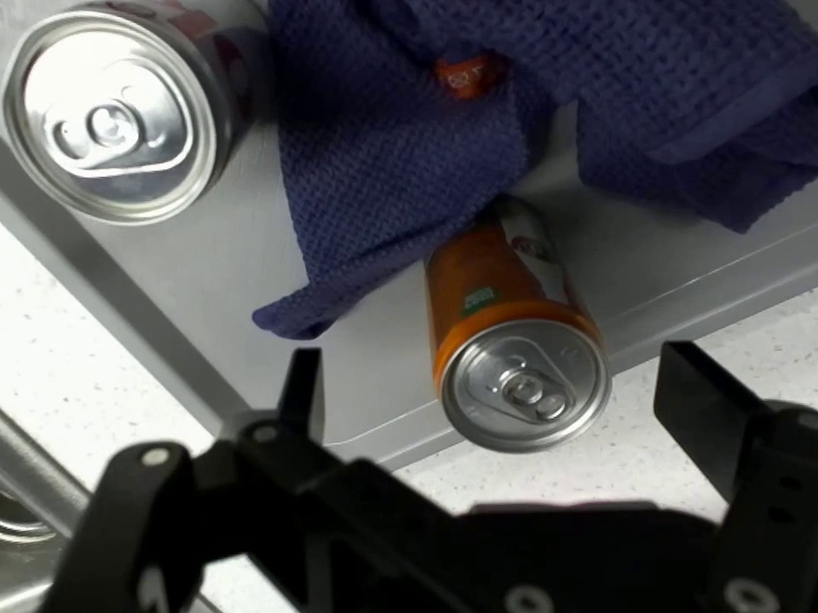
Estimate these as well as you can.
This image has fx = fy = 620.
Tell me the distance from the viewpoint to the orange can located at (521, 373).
20 cm
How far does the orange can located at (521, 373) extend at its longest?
8 cm
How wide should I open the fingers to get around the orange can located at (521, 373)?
5 cm
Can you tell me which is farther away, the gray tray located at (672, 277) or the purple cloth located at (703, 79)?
the gray tray
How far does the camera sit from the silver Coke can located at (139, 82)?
15 cm
